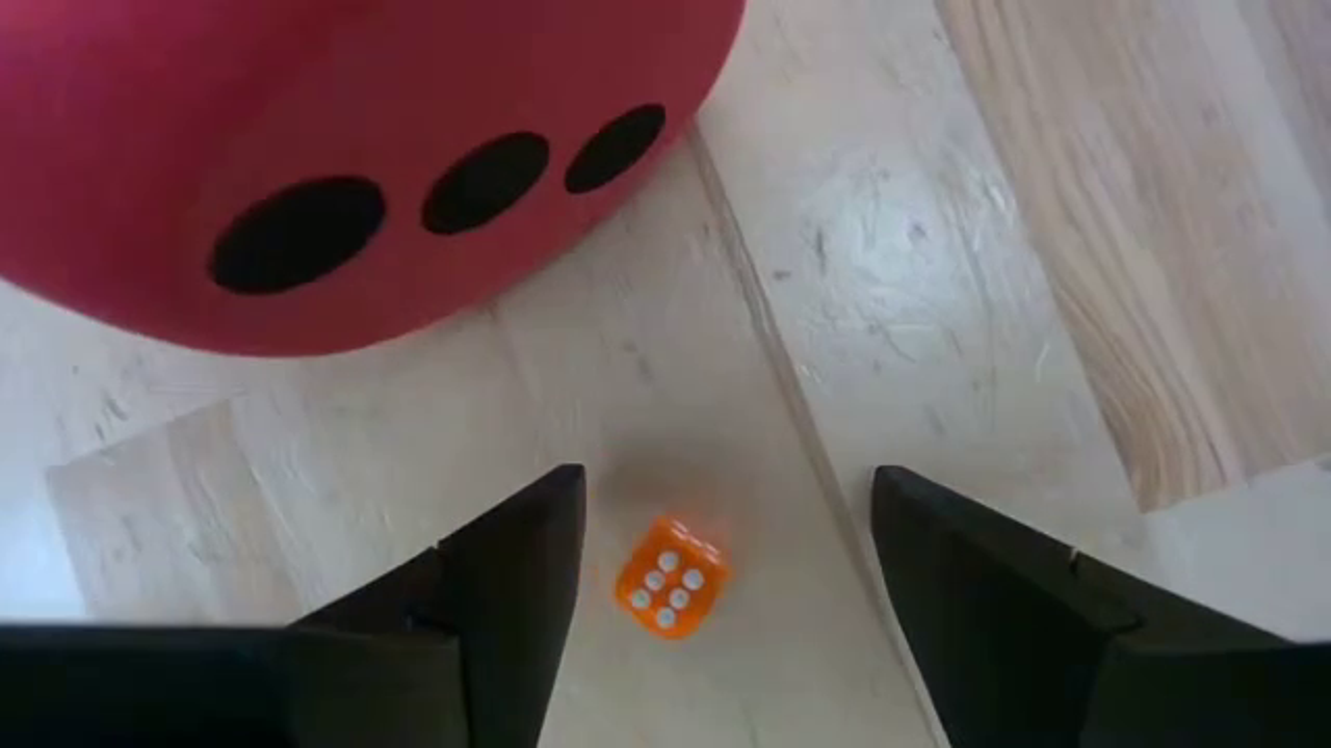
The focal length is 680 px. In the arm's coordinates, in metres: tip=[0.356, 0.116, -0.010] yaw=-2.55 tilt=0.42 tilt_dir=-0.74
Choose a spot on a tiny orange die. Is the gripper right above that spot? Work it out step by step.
Tiny orange die: at (670, 576)
Going straight down, the gripper lands at: (731, 488)
Gap right in the image ≈ -0.010 m
Gap up in the image ≈ -0.014 m
Image right, in the arm's axes = (cos(yaw), sin(yaw)) = (cos(-2.55), sin(-2.55)) = (-0.830, -0.558)
Image up, in the arm's axes = (-sin(yaw), cos(yaw)) = (0.558, -0.830)
Move = gap right × image right + gap up × image up = -0.010 × (-0.830, -0.558) + (-0.014) × (0.558, -0.830) = (0.000, 0.017) m
New position = tip + move = (0.356, 0.116) + (0.000, 0.017) = (0.356, 0.133) m
Distance to move = √(0.000² + 0.017²) = 0.017 m
Lined up (within 0.02 m)? 0.017 < 0.02, so yes
